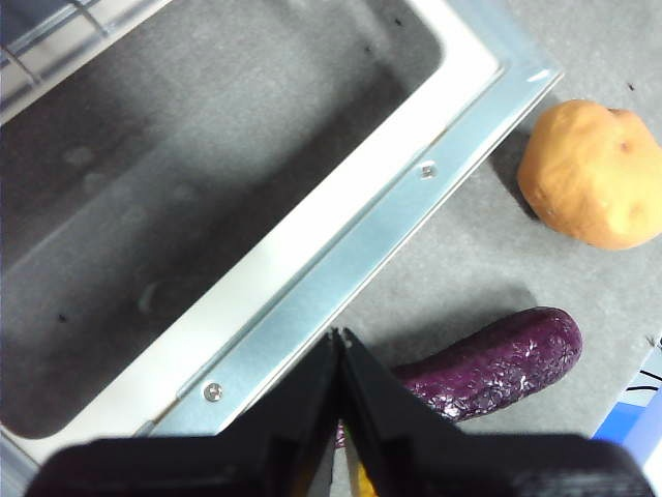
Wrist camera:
Query: In terms of depth, which comes first from the camera: the surface at (410, 299) or the surface at (320, 278)?
Result: surface at (320, 278)
Query: Compute the depth of the surface at (269, 461) in camera coordinates. In cm, please. Digits only.
Result: 5.6
Query: Work out how far the surface at (88, 181) is from the surface at (410, 299). In cm, please. Digits only.
Result: 16.5
